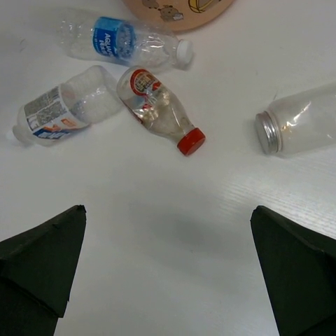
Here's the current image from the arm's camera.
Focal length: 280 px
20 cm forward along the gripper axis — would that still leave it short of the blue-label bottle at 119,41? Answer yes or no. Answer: yes
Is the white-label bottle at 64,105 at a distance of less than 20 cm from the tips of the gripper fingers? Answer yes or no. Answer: no
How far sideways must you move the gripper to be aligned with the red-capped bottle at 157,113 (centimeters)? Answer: 1.7 cm to the left
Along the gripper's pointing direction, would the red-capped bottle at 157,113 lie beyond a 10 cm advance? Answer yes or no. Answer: yes
